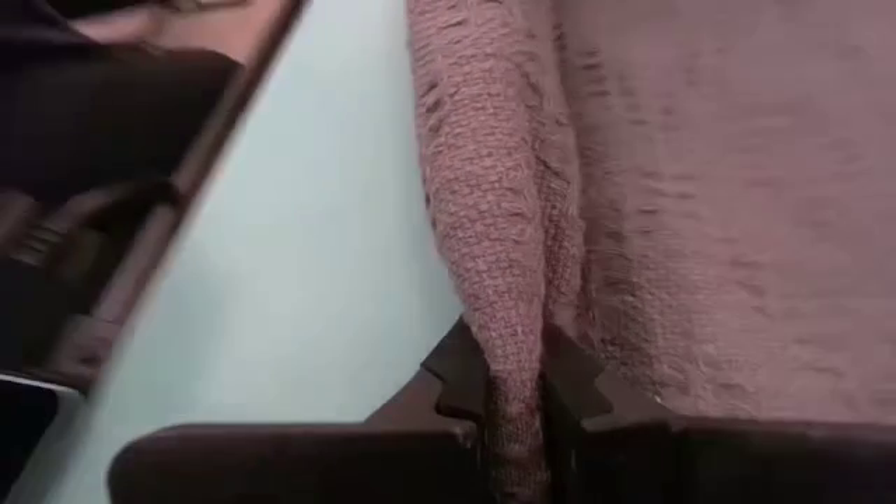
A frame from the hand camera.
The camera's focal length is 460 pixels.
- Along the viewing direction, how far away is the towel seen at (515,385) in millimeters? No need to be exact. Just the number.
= 77
